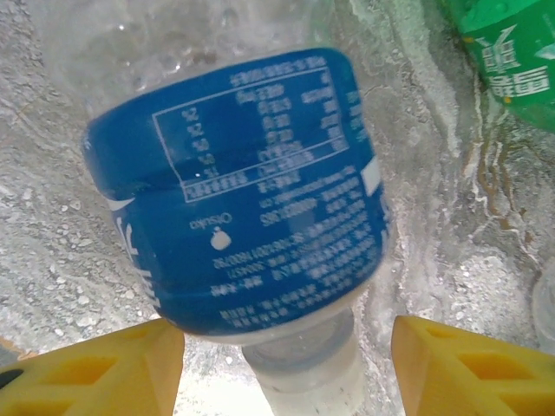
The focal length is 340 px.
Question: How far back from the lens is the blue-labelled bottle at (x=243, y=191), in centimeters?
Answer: The blue-labelled bottle at (x=243, y=191) has a depth from the camera of 5.7 centimeters.

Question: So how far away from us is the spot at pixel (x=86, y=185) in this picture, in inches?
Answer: The z-distance from the camera to the spot at pixel (x=86, y=185) is 4.3 inches.

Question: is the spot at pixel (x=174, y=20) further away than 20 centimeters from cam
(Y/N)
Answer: N.

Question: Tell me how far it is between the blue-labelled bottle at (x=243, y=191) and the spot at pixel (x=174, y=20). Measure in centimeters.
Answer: The real-world distance between the blue-labelled bottle at (x=243, y=191) and the spot at pixel (x=174, y=20) is approximately 7.2 centimeters.

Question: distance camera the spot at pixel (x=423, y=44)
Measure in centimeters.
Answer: The camera is separated from the spot at pixel (x=423, y=44) by 12.6 centimeters.

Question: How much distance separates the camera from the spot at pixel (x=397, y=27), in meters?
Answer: The spot at pixel (x=397, y=27) sits 0.123 meters from the camera.

